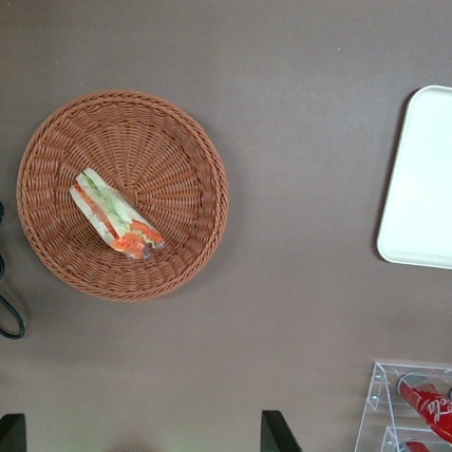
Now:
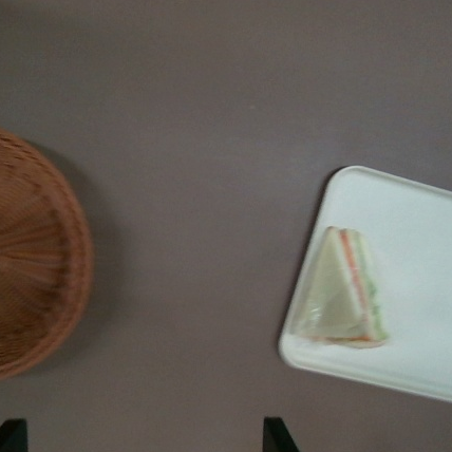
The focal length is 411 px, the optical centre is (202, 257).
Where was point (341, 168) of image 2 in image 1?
[418, 89]
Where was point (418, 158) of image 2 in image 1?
out of view
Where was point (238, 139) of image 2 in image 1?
[328, 78]
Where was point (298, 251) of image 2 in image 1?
[385, 166]
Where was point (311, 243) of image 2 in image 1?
[396, 158]
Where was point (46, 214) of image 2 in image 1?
[183, 161]
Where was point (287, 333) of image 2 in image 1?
[382, 233]
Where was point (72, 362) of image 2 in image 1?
[210, 280]
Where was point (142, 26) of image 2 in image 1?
out of view
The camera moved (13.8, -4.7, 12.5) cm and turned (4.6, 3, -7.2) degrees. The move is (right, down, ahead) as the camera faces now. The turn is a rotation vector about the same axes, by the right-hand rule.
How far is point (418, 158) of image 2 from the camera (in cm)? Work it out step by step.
Same point in image 1: out of view, so can't triangulate
Depth ≈ 51.3 cm
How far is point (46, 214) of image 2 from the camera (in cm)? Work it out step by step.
Same point in image 1: (183, 161)
Lens distortion: small
With the camera's turn undone = (183, 161) rotated by (-4.6, -3, 7.2) degrees = (172, 192)
Shift in x = 172 - 46 = 126 px
Pixels from centre = 172 - 202 = -30 px
Depth = (focal length × move right - pixels from centre × move ahead) / shift = (411 × 13.8 - (-30) × 12.5) / 126 = (5671.8 - (-375)) / 126 = 6046.8 / 126 = 48.0 cm
